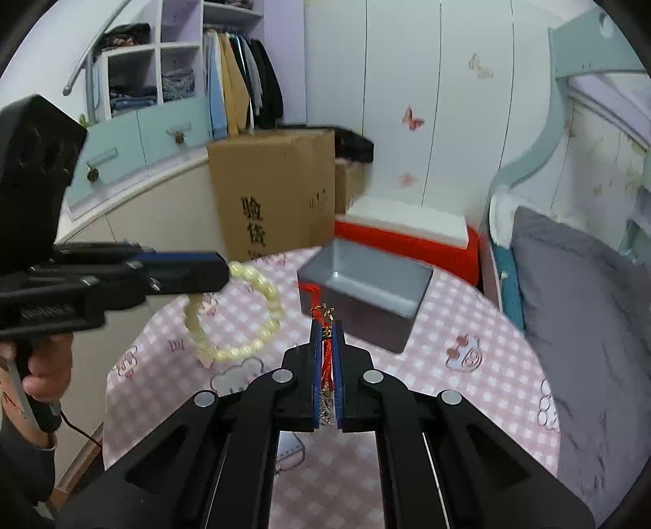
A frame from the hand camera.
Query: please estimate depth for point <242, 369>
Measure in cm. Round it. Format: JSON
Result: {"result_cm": 26}
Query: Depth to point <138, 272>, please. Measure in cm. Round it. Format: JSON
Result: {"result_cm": 9}
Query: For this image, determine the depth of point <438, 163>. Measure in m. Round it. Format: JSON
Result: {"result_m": 1.19}
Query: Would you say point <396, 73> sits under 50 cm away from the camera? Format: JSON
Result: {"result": false}
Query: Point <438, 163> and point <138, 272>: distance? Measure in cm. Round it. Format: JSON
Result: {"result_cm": 142}
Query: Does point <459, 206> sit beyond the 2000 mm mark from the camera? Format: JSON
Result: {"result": false}
